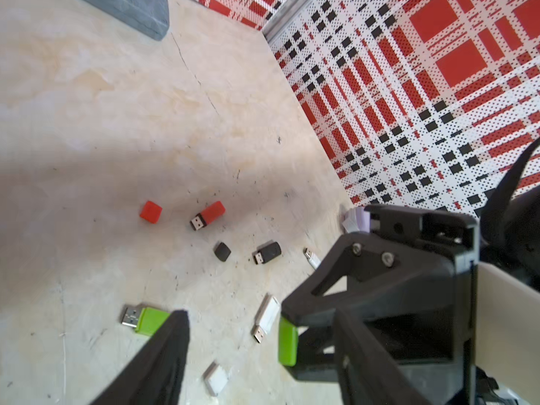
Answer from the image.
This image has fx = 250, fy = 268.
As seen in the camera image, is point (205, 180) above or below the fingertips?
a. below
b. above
b. above
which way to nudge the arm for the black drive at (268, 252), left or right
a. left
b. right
b. right
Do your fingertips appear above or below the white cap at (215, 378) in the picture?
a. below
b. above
b. above
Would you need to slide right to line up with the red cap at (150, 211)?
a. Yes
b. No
b. No
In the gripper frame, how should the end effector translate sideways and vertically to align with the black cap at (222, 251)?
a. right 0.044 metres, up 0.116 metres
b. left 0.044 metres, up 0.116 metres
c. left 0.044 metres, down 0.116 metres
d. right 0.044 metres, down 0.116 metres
c. left 0.044 metres, down 0.116 metres
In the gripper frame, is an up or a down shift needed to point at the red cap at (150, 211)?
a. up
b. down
b. down
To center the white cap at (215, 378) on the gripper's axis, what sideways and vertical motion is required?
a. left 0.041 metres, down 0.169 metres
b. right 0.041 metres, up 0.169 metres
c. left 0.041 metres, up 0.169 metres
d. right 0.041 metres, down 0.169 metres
a. left 0.041 metres, down 0.169 metres
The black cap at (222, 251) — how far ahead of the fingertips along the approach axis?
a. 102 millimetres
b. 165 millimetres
b. 165 millimetres
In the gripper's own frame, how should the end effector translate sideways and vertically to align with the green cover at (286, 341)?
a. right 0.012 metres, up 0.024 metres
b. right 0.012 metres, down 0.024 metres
b. right 0.012 metres, down 0.024 metres
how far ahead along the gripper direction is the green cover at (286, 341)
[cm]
0.8 centimetres
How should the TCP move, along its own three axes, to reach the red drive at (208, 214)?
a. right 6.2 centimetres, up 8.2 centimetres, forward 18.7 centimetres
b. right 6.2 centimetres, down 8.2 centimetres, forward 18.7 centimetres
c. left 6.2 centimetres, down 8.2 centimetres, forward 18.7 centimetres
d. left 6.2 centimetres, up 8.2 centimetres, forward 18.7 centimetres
c. left 6.2 centimetres, down 8.2 centimetres, forward 18.7 centimetres
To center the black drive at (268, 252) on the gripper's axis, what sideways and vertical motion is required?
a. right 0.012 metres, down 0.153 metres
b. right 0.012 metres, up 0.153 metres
a. right 0.012 metres, down 0.153 metres
